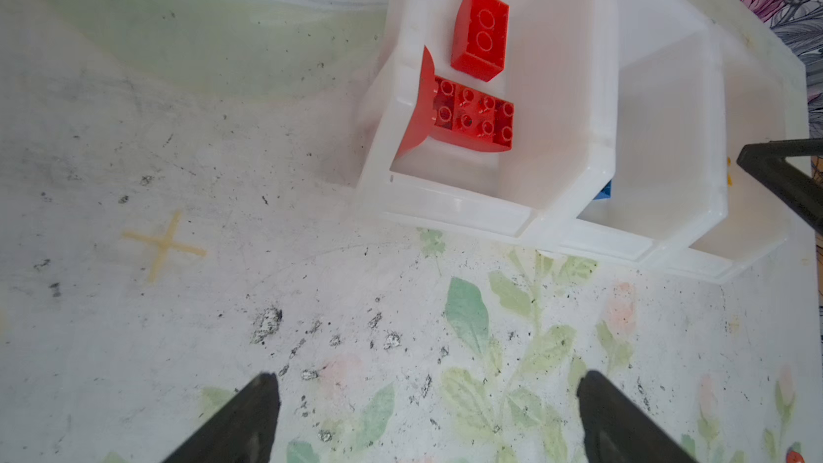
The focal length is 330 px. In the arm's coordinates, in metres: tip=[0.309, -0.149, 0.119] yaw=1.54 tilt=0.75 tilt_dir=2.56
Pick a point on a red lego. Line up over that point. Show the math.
Red lego: pixel (480, 38)
Going straight down, the gripper lands at: (343, 327)
Offset right in the picture ≈ 0.082 m
Offset up in the picture ≈ 0.176 m
Picture right, in the arm's axes = (cos(yaw), sin(yaw)) = (cos(1.54), sin(1.54)) = (0.031, 1.000)
Picture up, in the arm's axes = (-sin(yaw), cos(yaw)) = (-1.000, 0.031)
Move = offset right · picture right + offset up · picture up = 0.082 · (0.031, 1.000) + 0.176 · (-1.000, 0.031) = (-0.173, 0.087) m
Target = tip + move = (0.309, -0.149) + (-0.173, 0.087) = (0.136, -0.062) m
Distance to move = √((-0.173)² + 0.087²) = 0.194 m
Lined up before moving (within 0.02 m)? 0.194 ≥ 0.02, so no
